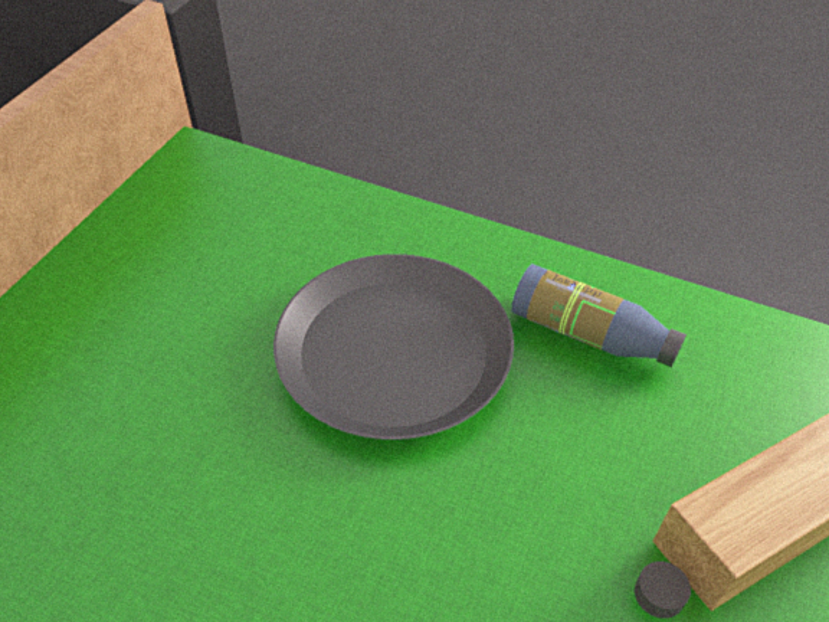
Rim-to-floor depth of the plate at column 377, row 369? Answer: 16mm.
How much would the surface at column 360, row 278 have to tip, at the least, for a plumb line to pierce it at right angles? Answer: 37°.
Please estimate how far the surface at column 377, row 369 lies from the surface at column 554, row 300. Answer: 160mm.
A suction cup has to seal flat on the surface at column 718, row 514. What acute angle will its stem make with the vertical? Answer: 0°.
